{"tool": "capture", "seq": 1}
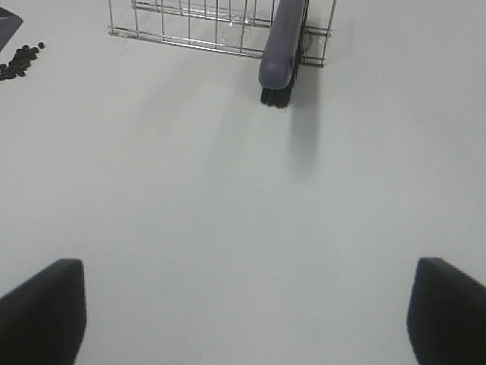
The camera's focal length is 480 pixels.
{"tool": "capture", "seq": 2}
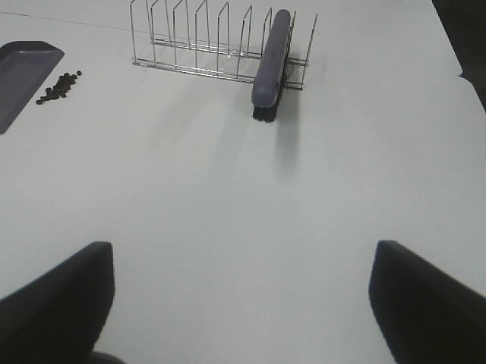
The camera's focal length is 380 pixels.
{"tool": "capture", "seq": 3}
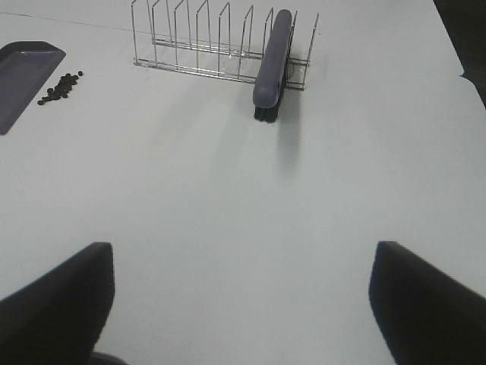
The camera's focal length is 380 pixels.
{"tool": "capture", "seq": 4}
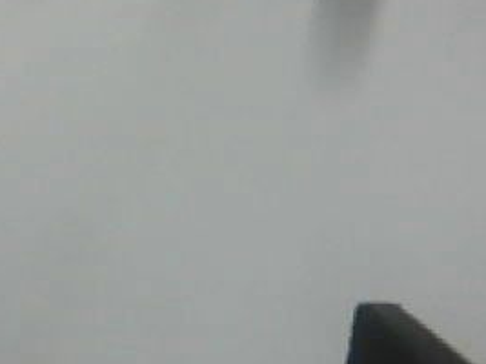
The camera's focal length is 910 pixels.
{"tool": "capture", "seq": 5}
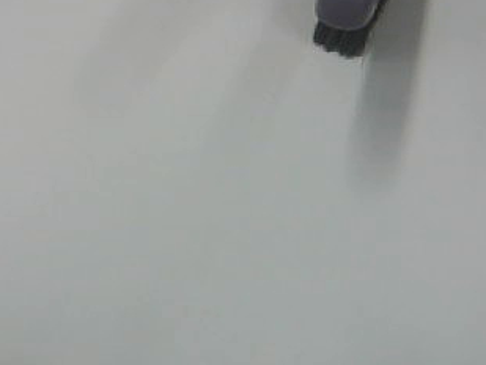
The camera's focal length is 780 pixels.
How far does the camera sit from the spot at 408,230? approximately 0.449 metres
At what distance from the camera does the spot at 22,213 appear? approximately 0.427 metres
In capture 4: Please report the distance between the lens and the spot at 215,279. approximately 0.395 metres
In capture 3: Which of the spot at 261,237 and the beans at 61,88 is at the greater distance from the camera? the beans at 61,88
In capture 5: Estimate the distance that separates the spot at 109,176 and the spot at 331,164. approximately 0.132 metres
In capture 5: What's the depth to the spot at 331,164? approximately 0.475 metres
